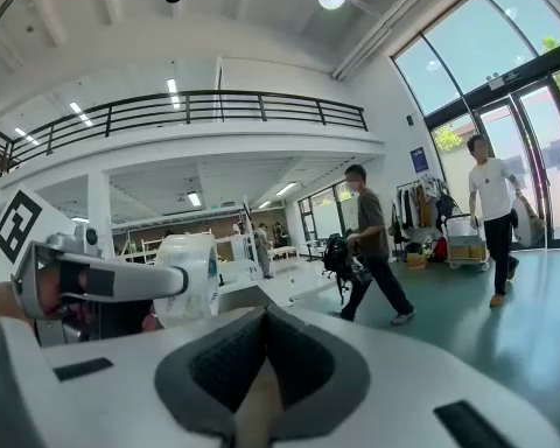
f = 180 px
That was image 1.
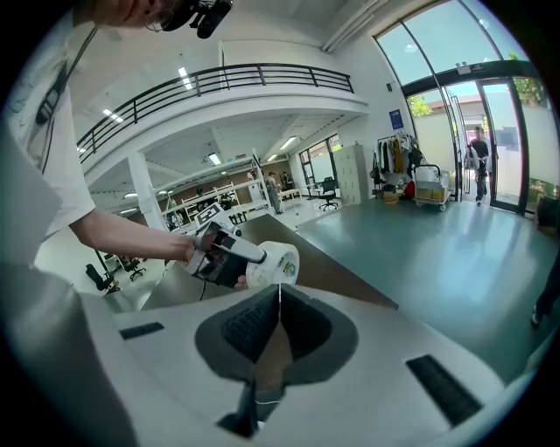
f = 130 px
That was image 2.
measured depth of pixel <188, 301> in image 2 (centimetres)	37
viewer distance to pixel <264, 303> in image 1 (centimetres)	96
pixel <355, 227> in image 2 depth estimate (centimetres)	211
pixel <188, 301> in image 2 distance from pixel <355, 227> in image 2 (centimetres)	240
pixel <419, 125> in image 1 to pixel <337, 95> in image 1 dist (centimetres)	206
